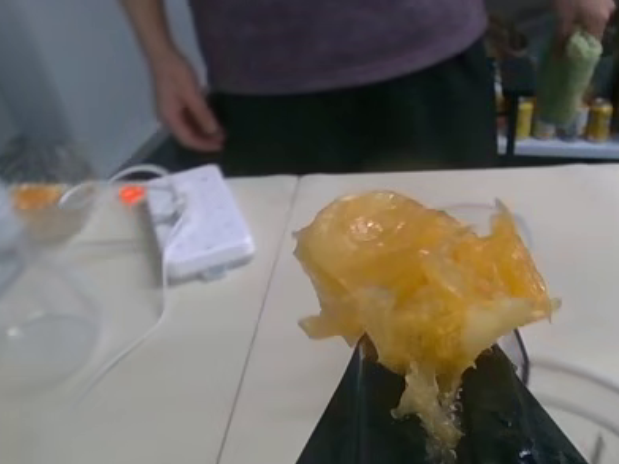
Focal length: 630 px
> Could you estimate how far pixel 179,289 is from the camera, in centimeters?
58.7
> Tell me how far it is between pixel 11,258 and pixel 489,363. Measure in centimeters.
50.8
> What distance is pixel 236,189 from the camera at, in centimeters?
74.6
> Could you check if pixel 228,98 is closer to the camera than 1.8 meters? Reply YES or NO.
YES
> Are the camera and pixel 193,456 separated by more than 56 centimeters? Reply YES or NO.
NO
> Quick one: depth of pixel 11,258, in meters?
0.514
